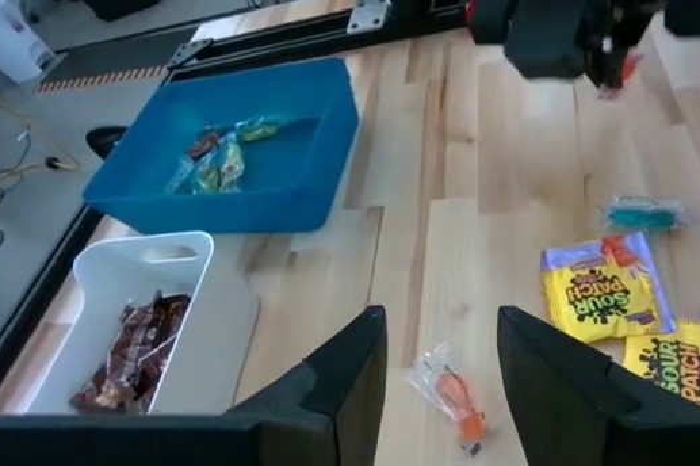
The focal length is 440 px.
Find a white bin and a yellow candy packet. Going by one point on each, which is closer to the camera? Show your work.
White bin: pixel (130, 266), depth: about 37.9 cm
Yellow candy packet: pixel (599, 277), depth: about 30.5 cm
Compare the depths: 30.5 < 37.9
Closer: yellow candy packet
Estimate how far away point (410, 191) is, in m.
0.414
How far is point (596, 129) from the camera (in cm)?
39.7
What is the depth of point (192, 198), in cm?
39.3
